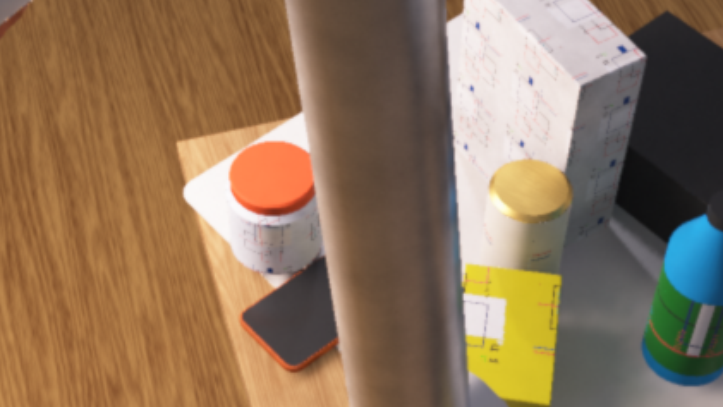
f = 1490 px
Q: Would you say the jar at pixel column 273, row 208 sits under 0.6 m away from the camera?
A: No.
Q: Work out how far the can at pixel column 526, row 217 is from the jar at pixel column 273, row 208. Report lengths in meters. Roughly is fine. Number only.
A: 0.2
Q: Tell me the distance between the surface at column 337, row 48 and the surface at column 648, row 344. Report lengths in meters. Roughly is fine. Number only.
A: 0.6
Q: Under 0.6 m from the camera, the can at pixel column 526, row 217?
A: No.
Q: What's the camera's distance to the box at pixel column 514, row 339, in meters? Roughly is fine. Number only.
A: 1.2
